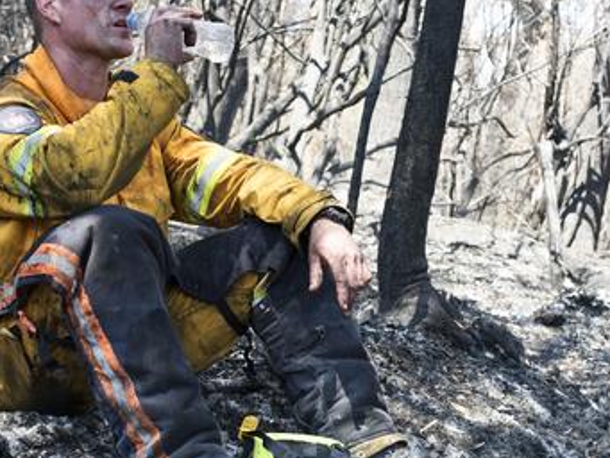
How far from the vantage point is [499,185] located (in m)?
14.6

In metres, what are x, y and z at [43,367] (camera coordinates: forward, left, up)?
(3.54, 0.67, -0.36)

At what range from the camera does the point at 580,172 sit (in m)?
12.4

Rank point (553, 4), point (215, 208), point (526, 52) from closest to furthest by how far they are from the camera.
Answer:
1. point (215, 208)
2. point (553, 4)
3. point (526, 52)

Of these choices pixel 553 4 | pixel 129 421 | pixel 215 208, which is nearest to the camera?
pixel 129 421

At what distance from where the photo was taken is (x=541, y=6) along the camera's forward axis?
11129 mm

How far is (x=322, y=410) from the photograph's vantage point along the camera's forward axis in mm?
3649

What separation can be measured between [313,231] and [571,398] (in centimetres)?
200

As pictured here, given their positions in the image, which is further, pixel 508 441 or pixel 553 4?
pixel 553 4

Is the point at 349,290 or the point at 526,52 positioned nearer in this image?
the point at 349,290

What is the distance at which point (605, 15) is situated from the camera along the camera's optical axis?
35.3 ft

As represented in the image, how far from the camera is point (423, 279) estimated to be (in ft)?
18.2

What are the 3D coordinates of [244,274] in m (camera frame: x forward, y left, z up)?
(3.71, 0.16, -0.12)

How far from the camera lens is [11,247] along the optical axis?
3548mm

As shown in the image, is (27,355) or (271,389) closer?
(27,355)

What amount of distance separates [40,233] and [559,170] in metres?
7.81

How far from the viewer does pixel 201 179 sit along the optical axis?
13.0 ft

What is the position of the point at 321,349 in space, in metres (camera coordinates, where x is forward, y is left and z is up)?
(3.69, -0.04, -0.32)

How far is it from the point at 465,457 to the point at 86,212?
61.2 inches

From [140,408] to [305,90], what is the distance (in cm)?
509

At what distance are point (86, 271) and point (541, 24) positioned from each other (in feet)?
28.6

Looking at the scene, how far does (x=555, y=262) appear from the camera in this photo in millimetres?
8102

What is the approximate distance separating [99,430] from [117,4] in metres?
1.19
